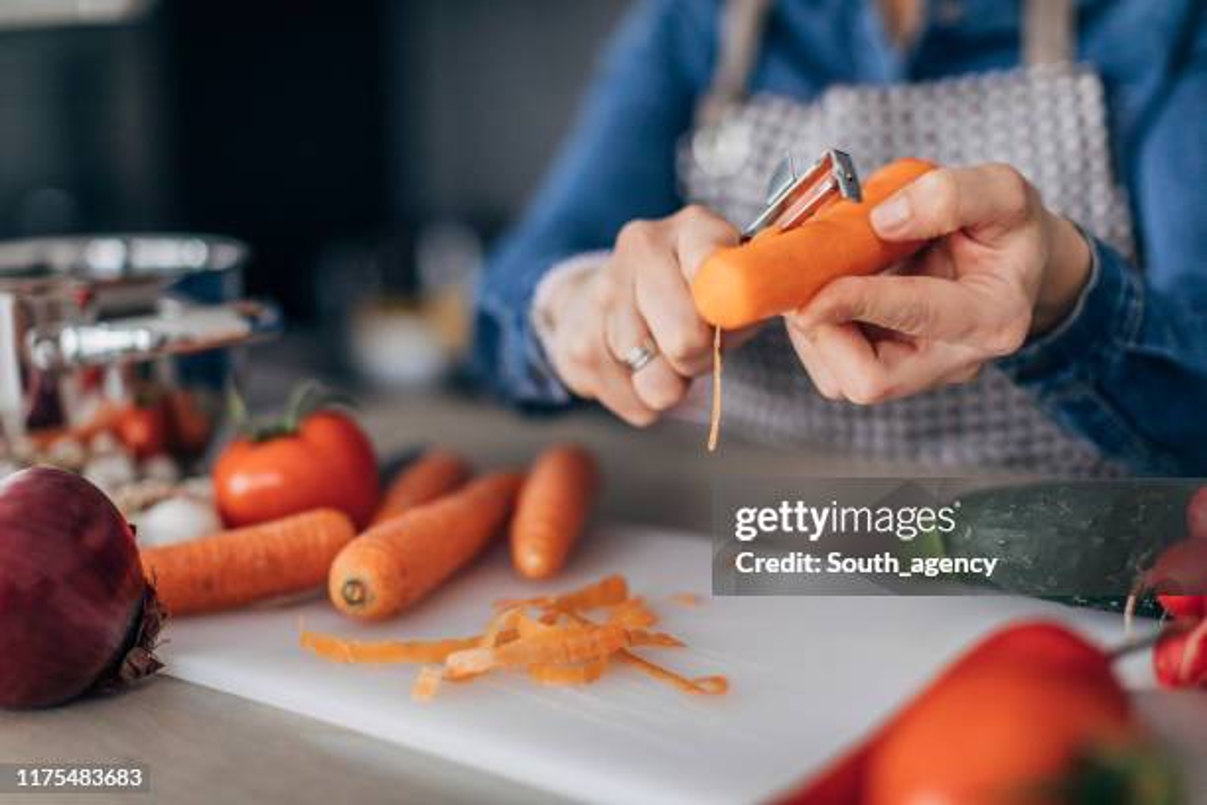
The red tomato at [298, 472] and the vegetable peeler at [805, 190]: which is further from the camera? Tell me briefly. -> The red tomato is farther.
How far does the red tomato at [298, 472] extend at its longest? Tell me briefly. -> Around 8.7 cm long.
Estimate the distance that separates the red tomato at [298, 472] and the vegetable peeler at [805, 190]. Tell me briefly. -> Straight line: 33.6 cm.
